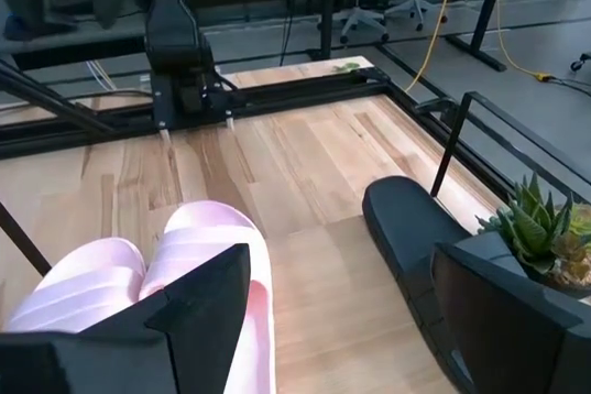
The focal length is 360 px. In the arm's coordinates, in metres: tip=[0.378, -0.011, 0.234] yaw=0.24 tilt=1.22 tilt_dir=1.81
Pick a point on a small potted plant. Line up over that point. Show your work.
Small potted plant: at (553, 234)
Going straight down, the gripper lands: below the picture
Gap right in the picture ≈ 0.203 m
Gap up in the picture ≈ 0.145 m
Picture right, in the arm's axes = (cos(yaw), sin(yaw)) = (cos(0.24), sin(0.24)) = (0.971, 0.238)
Picture up, in the arm's axes = (-sin(yaw), cos(yaw)) = (-0.238, 0.971)
Move = gap right × picture right + gap up × picture up = 0.203 × (0.971, 0.238) + 0.145 × (-0.238, 0.971) = (0.163, 0.189) m
Target = tip + move = (0.378, -0.011) + (0.163, 0.189) = (0.541, 0.178) m
Length of the move = √(0.163² + 0.189²) = 0.250 m
Lined up before moving (within 0.02 m)? 0.250 ≥ 0.02, so no
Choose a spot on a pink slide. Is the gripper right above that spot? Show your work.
Pink slide: at (98, 282)
Going straight down, the gripper lands: below the picture
Gap right in the picture ≈ -0.172 m
Gap up in the picture ≈ 0.092 m
Picture right, in the arm's axes = (cos(yaw), sin(yaw)) = (cos(0.24), sin(0.24)) = (0.971, 0.238)
Picture up, in the arm's axes = (-sin(yaw), cos(yaw)) = (-0.238, 0.971)
Move = gap right × picture right + gap up × picture up = -0.172 × (0.971, 0.238) + 0.092 × (-0.238, 0.971) = (-0.189, 0.048) m
Target = tip + move = (0.378, -0.011) + (-0.189, 0.048) = (0.189, 0.037) m
Length of the move = √((-0.189)² + 0.048²) = 0.195 m
Lined up (within 0.02 m)? 0.195 ≥ 0.02, so no
